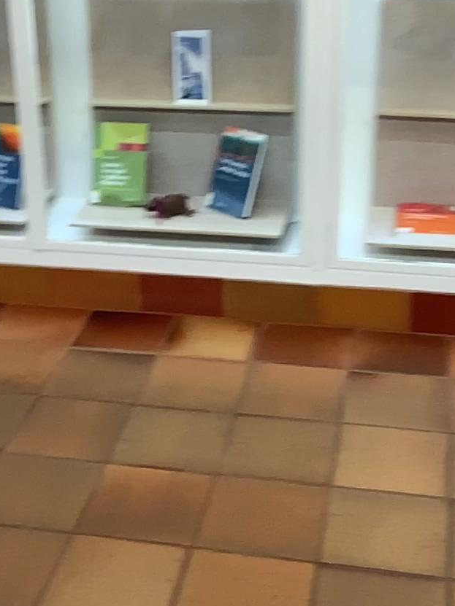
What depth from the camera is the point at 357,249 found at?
3.28m

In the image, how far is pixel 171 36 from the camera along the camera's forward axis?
3293mm

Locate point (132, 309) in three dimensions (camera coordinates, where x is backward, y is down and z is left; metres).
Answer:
(-3.25, 0.02, 0.26)

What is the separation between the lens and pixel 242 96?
3.34 metres

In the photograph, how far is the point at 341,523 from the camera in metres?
2.41

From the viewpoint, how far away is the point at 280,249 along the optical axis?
128 inches

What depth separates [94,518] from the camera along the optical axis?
2.43m

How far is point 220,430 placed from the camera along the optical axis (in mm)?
2721

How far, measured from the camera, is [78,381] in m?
2.93

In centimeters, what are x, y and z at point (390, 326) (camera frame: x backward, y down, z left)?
(-315, 6, -44)

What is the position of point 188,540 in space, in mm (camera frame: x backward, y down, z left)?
(-2361, 473, 80)

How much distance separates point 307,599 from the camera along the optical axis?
220cm
